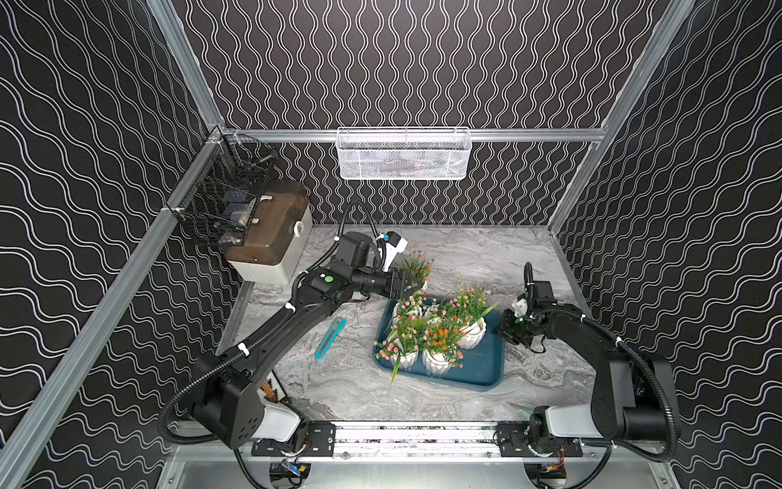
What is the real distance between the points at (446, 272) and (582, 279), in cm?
48.8
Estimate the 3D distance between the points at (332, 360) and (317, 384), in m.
0.076
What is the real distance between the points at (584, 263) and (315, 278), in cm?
96.7
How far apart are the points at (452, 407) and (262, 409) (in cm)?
52.8
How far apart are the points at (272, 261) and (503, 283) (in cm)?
77.0
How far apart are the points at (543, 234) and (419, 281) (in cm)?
73.9
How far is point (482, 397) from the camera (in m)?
0.824
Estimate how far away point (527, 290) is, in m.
0.778
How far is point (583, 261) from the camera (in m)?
1.080
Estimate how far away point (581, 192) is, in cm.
109.3
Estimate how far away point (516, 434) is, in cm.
76.0
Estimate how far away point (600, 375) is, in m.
0.473
